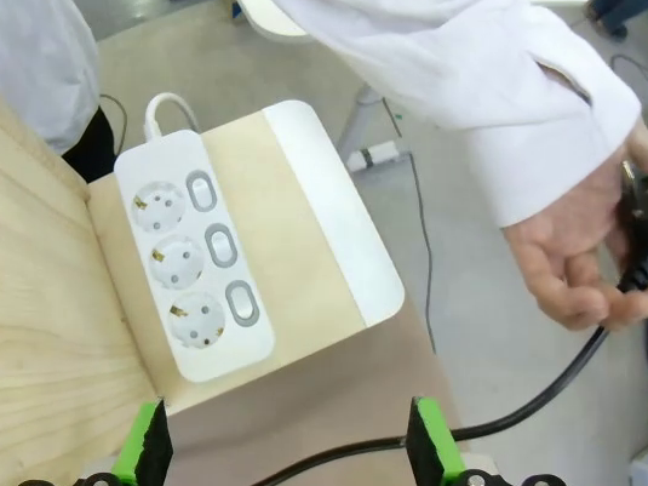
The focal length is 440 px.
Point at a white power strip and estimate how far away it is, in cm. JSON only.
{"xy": [207, 298], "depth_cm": 28.9}
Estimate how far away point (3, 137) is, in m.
0.199
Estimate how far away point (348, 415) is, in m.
0.371
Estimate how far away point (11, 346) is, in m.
0.144
